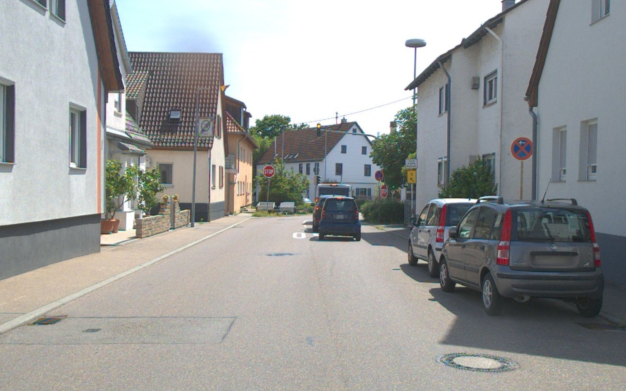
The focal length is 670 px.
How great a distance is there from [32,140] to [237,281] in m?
4.48

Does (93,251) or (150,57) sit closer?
(93,251)

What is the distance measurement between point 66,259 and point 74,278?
2.64 metres

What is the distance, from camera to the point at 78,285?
11.2 meters

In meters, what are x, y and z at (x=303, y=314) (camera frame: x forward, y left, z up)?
(8.77, 0.12, -1.48)

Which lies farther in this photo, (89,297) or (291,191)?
(291,191)

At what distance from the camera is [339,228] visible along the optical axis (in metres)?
24.1

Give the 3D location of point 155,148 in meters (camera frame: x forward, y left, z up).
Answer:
(36.62, 8.61, 2.47)

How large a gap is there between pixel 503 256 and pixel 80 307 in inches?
228

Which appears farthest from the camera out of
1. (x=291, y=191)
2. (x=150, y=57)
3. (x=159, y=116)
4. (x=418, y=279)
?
(x=291, y=191)

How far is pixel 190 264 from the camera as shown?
15.2 meters

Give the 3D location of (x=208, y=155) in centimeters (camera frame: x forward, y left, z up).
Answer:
(3701, 577, 210)

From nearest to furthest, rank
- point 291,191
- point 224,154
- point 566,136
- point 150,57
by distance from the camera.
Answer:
point 566,136 → point 150,57 → point 224,154 → point 291,191

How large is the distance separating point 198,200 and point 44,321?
2878 centimetres

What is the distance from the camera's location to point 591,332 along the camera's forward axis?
7.91 meters

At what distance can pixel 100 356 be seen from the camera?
6.46 meters

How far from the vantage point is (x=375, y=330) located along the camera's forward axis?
25.5 feet

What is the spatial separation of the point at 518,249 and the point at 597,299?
51.3 inches

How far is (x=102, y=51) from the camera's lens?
1621cm

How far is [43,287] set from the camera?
1071 centimetres

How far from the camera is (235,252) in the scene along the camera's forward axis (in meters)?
18.3

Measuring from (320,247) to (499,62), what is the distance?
8885mm

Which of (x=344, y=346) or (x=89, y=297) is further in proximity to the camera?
(x=89, y=297)
